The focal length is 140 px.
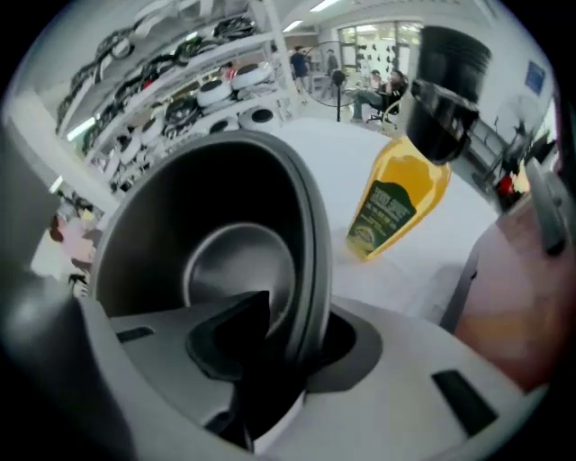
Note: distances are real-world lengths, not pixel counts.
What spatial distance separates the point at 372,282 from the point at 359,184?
0.195m

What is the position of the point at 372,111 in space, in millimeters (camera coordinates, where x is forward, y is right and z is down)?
(2168, 1876, -2546)

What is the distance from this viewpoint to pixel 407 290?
16.6 centimetres

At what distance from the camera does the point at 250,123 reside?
3.076 feet

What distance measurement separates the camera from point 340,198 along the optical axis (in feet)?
0.839

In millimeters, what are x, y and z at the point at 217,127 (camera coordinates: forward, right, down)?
(910, -582, -823)

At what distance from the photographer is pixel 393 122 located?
82.05 inches

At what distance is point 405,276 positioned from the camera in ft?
0.574

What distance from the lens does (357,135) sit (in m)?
0.329

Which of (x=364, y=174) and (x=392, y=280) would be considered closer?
(x=392, y=280)

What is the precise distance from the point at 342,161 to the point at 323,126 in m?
0.186

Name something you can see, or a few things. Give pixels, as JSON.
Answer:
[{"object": "inner pot", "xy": [208, 208]}, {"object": "bottle", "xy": [396, 203]}]

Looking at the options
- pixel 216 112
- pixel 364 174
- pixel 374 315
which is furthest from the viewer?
pixel 216 112

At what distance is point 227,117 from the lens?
0.909 metres

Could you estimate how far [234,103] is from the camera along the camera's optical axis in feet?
2.499

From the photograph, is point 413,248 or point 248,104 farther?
point 248,104

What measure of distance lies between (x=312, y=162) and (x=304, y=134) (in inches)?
5.48

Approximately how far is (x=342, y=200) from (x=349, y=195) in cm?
1.9
